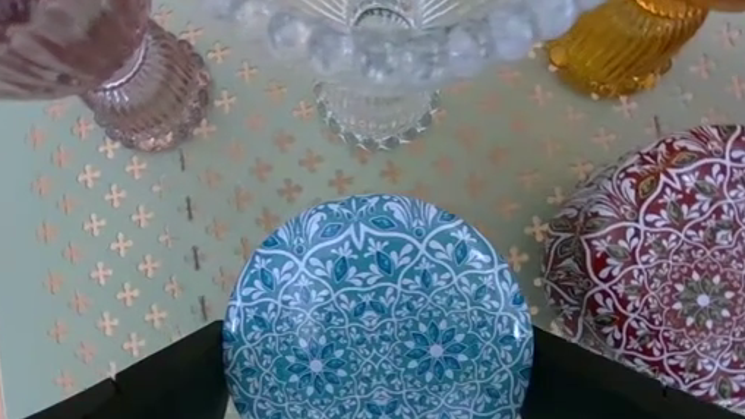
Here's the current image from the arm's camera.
> How much do the fingers need to go left or right to get in line with the red patterned holder at (687, 262)? (Unit: m)
0.066 m to the right
> how far from the teal-blue patterned holder at (381, 334) are the gripper tips right now
(Unit: m)
0.021 m
